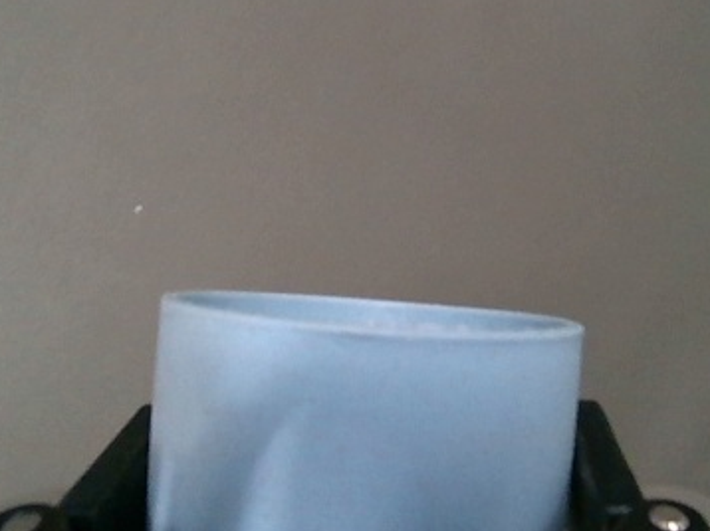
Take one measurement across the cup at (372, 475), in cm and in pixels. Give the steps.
Physical size ≈ 6.6 cm
Opposite edges: (151, 464), (565, 486)
Size in pixels = √((565 − 151)² + (486 − 464)²) = 415 px
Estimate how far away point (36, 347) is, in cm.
53.7
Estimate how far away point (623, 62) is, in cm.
52.6
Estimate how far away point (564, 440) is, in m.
0.12
